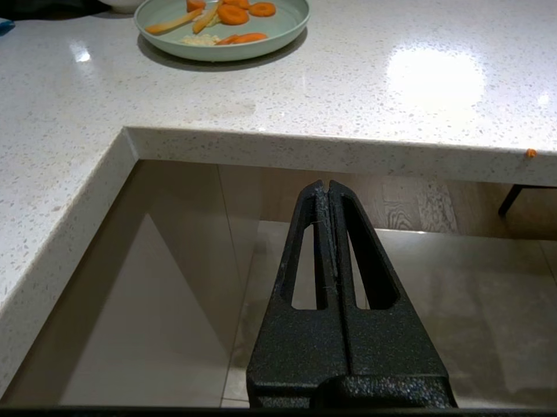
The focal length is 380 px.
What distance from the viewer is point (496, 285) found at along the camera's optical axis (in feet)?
3.875

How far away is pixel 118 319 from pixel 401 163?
1.009ft

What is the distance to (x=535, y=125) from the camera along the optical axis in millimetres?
320

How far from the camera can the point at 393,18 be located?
495 mm

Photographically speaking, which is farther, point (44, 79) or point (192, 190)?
point (192, 190)

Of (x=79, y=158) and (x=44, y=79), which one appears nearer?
(x=79, y=158)

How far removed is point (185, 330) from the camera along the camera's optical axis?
1.924ft

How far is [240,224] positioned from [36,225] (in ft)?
2.357

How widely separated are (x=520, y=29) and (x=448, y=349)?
875mm

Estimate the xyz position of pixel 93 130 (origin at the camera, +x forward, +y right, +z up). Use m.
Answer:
(0.326, -0.157, 0.067)

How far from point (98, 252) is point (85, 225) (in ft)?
0.186

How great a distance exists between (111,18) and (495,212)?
1.404 m

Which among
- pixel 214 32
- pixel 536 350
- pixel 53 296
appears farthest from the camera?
pixel 536 350

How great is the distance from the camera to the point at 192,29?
440mm

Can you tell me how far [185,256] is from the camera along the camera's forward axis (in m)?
0.561

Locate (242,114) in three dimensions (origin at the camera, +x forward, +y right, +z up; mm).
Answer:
(336, -32, 83)

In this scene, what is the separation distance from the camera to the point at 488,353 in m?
1.031

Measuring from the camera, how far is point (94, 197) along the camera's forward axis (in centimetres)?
29.0

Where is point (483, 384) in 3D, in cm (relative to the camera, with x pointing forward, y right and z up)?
(97.4, 55.2, -47.7)

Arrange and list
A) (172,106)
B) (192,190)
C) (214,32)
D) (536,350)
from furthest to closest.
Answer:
(536,350), (192,190), (214,32), (172,106)

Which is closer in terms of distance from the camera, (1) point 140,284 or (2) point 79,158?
(2) point 79,158

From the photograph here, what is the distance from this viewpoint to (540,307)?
1120mm

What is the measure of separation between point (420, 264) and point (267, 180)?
26.89 inches
